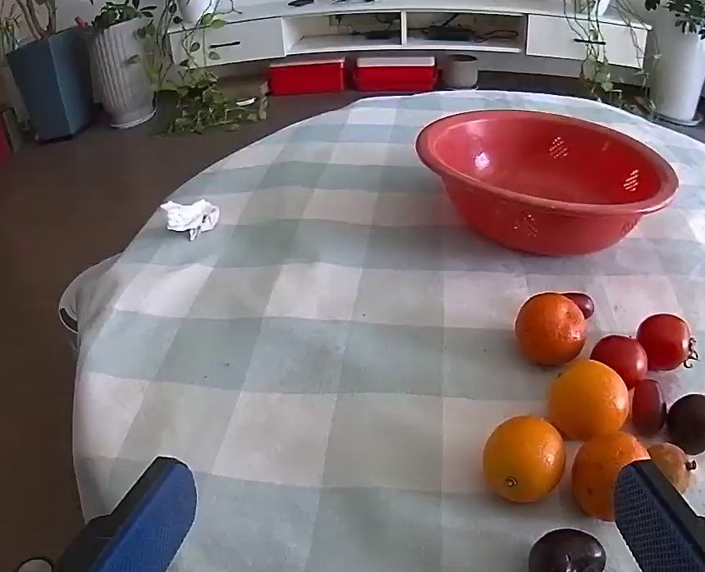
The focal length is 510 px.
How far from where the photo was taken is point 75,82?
6.872 ft

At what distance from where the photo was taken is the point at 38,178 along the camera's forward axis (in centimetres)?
190.6

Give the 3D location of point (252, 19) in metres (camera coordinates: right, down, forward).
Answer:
(-0.437, -1.112, 1.880)

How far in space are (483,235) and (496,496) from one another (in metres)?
0.197

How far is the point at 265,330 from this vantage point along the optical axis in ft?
0.980

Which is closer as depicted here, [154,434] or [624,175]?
[154,434]

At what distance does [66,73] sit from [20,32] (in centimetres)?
48.0

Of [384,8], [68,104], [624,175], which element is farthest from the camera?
[68,104]

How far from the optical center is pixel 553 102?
61.2 centimetres

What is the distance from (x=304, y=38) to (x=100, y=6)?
3.609ft

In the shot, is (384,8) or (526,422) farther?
(384,8)

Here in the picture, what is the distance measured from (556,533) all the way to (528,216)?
191 millimetres

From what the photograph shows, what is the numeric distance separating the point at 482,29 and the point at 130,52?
62.13 inches

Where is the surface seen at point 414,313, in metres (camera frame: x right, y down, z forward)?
(0.037, 0.016, 0.302)

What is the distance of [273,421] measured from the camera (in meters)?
0.247

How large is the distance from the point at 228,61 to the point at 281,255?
1.951 meters

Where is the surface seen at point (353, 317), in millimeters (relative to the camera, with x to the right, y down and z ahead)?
(0, 19, 302)

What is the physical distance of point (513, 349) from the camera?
0.273m

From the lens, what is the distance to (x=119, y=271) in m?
0.351

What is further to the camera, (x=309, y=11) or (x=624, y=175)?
(x=309, y=11)

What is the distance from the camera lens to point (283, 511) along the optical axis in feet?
0.672

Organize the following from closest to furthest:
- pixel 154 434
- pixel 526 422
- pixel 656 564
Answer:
pixel 656 564 < pixel 526 422 < pixel 154 434

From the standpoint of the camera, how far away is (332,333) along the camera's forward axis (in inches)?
11.48
